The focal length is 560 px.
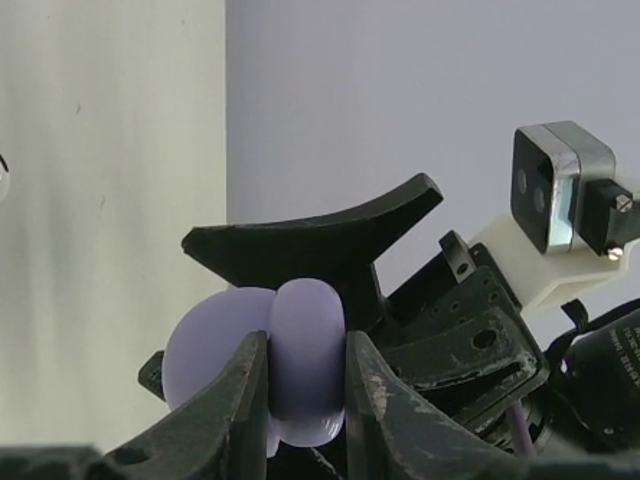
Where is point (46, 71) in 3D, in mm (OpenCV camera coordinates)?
(-128, -79, 264)

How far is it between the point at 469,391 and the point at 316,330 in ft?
0.20

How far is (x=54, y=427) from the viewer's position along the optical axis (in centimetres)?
27.2

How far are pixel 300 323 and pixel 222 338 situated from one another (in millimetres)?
22

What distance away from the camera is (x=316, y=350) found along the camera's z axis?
13.8cm

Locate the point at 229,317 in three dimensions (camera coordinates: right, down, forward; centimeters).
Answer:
(-2.4, 2.1, 14.8)

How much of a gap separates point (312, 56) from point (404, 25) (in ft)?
0.40

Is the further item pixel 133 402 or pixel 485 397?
pixel 133 402

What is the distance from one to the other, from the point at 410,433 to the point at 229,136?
703 mm

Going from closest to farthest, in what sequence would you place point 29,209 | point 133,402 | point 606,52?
point 29,209 → point 133,402 → point 606,52

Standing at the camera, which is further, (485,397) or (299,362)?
(485,397)

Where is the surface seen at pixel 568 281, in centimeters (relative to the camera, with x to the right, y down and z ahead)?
(9.1, 1.5, 20.5)

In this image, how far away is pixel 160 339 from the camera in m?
0.44

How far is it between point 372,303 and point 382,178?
50.3 cm

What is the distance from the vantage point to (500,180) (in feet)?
2.43

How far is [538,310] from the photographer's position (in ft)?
0.70

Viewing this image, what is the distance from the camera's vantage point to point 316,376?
138mm

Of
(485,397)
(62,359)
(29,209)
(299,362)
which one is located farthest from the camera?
(62,359)

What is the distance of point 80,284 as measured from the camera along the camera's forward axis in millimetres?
300

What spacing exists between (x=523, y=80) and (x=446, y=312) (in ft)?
1.95

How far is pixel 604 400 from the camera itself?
0.764 ft

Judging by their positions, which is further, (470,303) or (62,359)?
(62,359)

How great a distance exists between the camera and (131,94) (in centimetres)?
37.5
